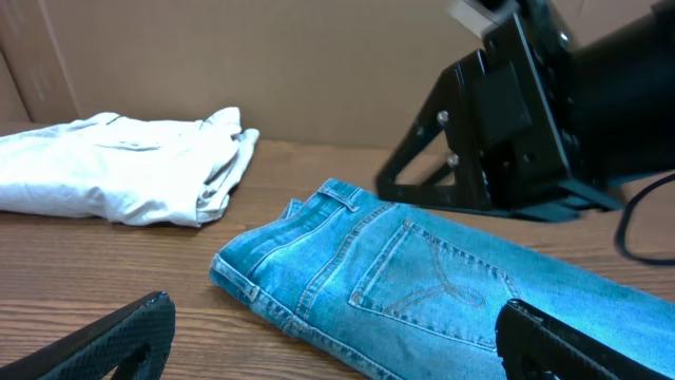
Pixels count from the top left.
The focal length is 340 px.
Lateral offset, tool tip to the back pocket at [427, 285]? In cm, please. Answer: 8.1 cm to the right
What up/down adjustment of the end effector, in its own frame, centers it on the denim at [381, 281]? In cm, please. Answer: 13.1 cm down
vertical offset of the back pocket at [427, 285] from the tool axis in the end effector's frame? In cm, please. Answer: 13.9 cm down
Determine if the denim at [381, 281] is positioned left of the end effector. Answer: no
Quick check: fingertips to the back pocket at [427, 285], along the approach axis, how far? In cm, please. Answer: 16.9 cm
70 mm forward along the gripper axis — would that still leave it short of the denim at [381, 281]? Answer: yes
